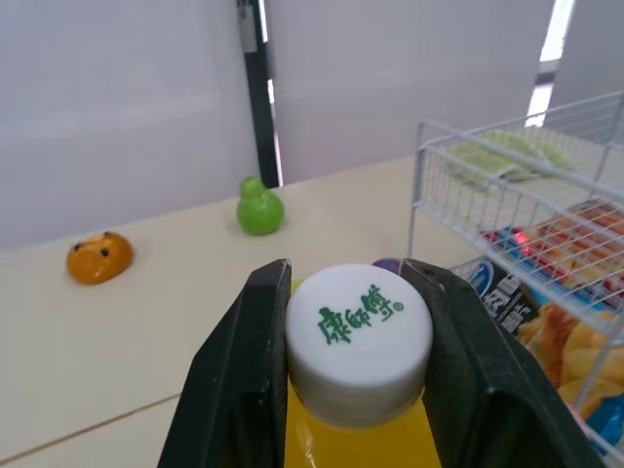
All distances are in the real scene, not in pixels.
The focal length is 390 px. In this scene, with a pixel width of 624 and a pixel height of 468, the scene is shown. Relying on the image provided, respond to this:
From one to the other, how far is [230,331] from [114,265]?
52.5 centimetres

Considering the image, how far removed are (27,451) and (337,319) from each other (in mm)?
395

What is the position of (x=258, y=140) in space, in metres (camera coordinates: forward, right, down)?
(0.820, -0.121, -0.199)

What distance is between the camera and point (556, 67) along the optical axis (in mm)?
1029

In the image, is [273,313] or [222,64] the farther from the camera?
[222,64]

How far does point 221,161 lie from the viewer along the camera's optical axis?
32.25 inches

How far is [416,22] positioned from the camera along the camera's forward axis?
0.816 metres

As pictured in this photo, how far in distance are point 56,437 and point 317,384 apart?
37.9 centimetres

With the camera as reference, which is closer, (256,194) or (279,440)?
(279,440)

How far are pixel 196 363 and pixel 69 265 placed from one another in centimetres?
54.7

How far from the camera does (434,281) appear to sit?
8.1cm

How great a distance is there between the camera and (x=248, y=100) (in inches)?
30.78

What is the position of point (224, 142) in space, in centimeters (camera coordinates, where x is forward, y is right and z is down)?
(80.2, -19.0, -19.0)

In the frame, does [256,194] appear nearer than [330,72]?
Yes

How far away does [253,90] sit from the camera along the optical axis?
0.769 m

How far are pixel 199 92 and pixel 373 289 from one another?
75.5cm

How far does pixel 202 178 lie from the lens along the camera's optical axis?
82.0 centimetres

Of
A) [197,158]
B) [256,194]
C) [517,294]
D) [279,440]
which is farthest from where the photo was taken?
[197,158]

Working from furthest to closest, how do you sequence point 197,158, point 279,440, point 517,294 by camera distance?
point 197,158 → point 517,294 → point 279,440

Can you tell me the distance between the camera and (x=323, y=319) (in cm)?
7.7

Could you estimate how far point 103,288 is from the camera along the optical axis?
51.3 centimetres

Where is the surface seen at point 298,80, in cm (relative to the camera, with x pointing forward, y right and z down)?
(79.7, -3.4, -32.0)
